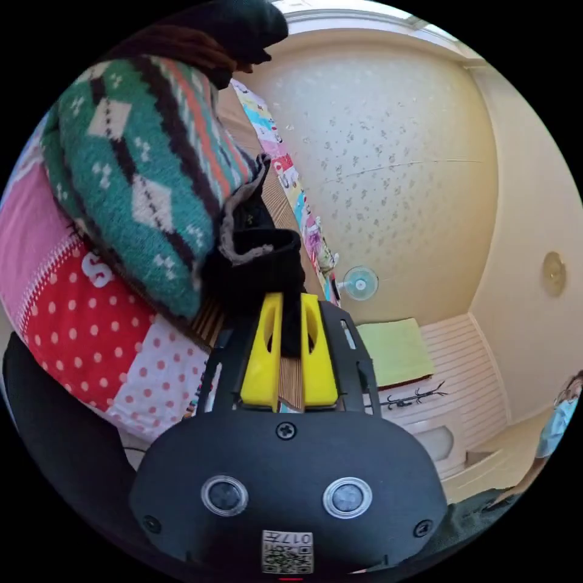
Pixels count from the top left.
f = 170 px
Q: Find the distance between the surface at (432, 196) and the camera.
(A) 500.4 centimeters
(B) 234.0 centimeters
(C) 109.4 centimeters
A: (C) 109.4 centimeters
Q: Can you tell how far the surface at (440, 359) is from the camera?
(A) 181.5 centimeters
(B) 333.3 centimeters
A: (A) 181.5 centimeters
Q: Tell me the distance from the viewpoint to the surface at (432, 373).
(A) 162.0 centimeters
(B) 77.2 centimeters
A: (A) 162.0 centimeters
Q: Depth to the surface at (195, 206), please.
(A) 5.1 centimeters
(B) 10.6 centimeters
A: (B) 10.6 centimeters
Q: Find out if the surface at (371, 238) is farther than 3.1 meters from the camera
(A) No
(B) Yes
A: (A) No
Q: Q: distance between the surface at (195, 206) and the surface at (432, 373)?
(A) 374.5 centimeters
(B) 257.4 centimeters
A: (B) 257.4 centimeters
